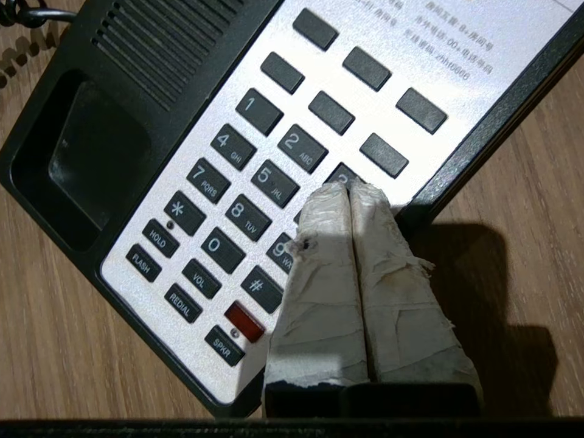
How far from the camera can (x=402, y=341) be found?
72 mm

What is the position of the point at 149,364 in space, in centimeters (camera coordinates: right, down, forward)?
(-6.6, 6.8, 18.4)

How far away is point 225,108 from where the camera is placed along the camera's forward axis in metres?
0.141

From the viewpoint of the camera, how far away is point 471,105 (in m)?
0.116

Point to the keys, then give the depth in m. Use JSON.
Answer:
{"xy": [264, 182], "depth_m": 0.137}

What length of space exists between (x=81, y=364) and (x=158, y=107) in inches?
5.20

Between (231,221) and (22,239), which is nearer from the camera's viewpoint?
(231,221)

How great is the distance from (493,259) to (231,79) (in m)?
0.120

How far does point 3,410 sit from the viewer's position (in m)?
0.210

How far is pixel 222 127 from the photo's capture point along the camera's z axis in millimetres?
142

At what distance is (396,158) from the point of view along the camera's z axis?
12.3 centimetres

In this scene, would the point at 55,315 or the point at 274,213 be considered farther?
the point at 55,315

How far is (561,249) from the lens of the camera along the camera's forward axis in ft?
0.464

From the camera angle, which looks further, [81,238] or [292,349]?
[81,238]

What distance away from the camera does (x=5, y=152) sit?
0.565ft

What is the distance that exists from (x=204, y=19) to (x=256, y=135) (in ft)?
0.155

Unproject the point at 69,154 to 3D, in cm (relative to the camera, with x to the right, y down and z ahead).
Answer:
(-9.6, -2.8, 17.4)

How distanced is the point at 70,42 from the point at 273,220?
0.110 metres
